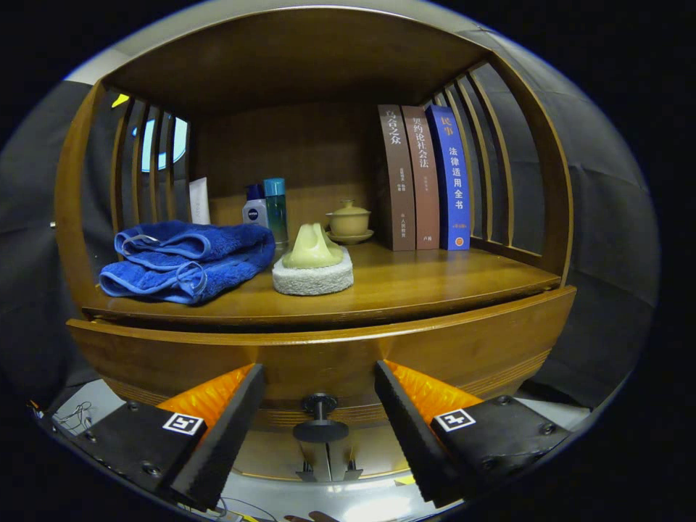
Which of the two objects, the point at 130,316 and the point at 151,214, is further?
the point at 151,214

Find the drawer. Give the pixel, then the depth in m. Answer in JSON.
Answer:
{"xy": [321, 355], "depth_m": 0.124}

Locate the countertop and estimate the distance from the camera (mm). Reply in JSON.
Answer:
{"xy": [415, 279], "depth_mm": 217}

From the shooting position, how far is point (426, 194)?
0.329 meters

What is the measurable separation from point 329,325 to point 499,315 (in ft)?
0.396

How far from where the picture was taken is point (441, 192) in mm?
327

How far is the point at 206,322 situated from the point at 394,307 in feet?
0.450

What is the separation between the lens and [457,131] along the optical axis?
0.941 ft

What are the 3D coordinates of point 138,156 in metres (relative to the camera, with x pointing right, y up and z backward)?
(-0.308, 0.193, -0.215)

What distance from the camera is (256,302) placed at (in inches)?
6.92

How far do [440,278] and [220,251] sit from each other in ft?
0.702

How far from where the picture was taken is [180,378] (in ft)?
0.377

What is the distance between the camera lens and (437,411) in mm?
76

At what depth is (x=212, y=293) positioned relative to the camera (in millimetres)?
173

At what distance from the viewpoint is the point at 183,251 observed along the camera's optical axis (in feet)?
0.621

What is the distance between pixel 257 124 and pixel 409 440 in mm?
592

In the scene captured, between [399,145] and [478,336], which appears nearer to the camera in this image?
[478,336]

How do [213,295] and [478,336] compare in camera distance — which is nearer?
[478,336]

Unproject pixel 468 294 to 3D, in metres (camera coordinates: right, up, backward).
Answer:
(0.099, -0.030, -0.174)
